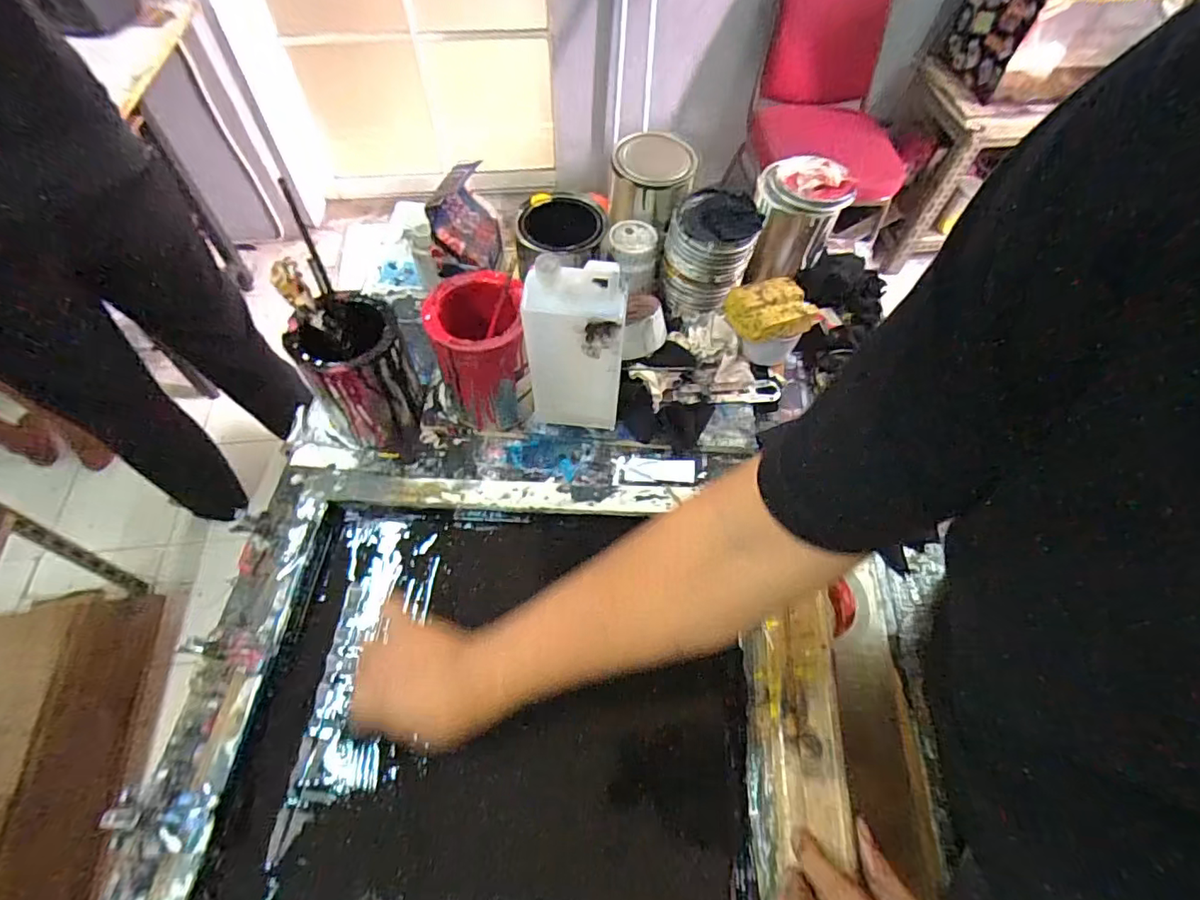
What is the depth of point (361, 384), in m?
0.557
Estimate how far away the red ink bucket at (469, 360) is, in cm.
61.9
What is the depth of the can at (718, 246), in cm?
69.8
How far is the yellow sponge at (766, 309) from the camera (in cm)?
66.8
